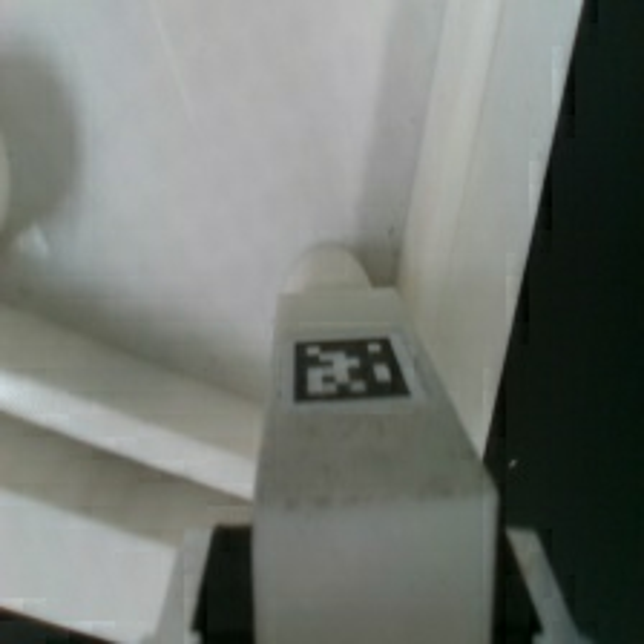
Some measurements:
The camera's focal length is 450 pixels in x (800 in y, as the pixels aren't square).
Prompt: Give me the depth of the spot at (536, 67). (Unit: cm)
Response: approx. 11.5 cm

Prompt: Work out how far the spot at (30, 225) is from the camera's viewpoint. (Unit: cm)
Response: approx. 13.4 cm

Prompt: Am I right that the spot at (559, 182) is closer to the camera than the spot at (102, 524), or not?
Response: no

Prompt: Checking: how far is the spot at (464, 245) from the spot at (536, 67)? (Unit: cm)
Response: approx. 3.0 cm

